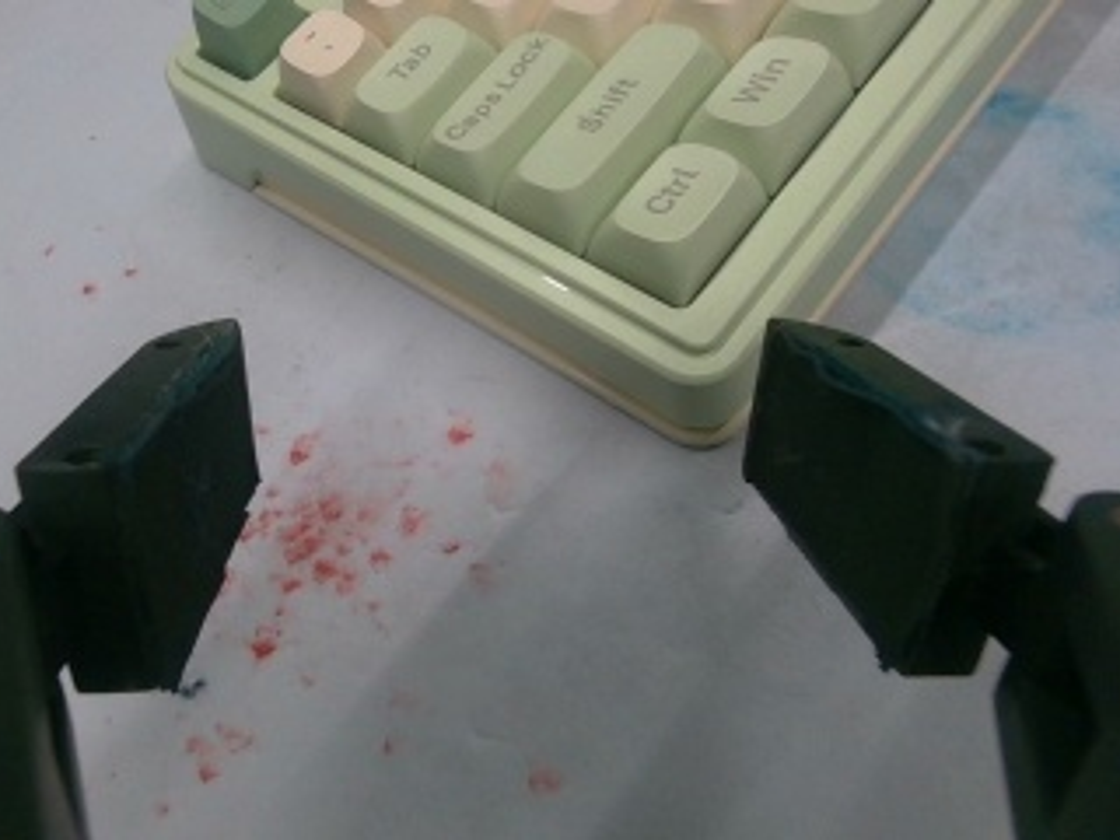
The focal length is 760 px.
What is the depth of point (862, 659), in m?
0.103
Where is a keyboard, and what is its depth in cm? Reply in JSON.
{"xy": [628, 169], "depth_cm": 11.8}
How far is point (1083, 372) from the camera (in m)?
0.110
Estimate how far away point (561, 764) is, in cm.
10.9
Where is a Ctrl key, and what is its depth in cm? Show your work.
Position in the image: (677, 225)
Opposite edges: (633, 280), (729, 156)
Size in the image = sqrt((729 - 633)^2 + (280 - 156)^2) = 157 px
Actual size: about 2.2 cm
Distance = focal length * actual size / size in the image = 760 * 2.2 / 157 = 10.6 cm
